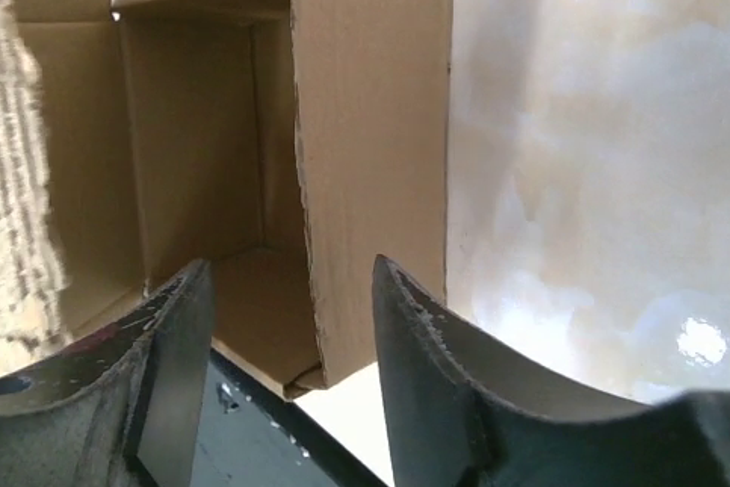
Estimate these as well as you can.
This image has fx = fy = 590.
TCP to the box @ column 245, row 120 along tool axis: 9.9 centimetres
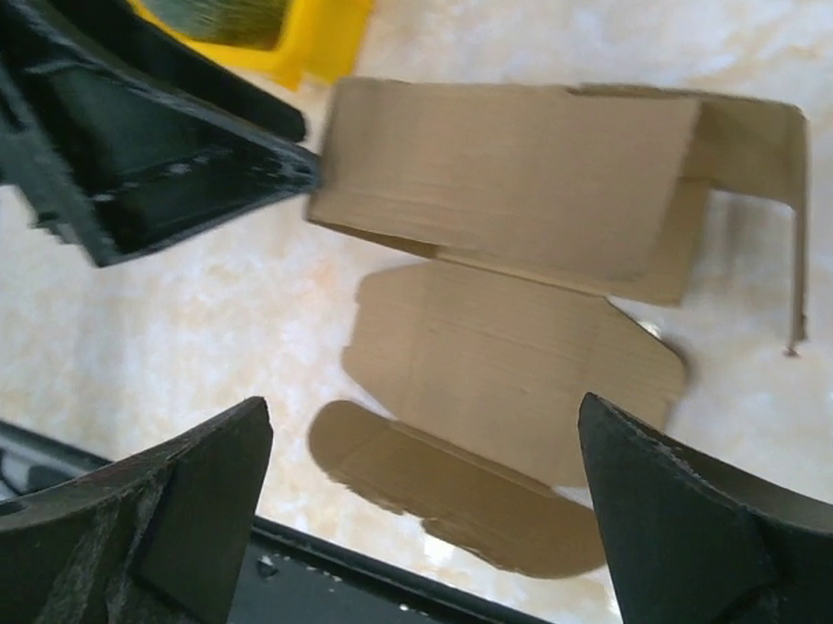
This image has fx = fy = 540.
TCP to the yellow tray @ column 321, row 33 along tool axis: 25.8 centimetres
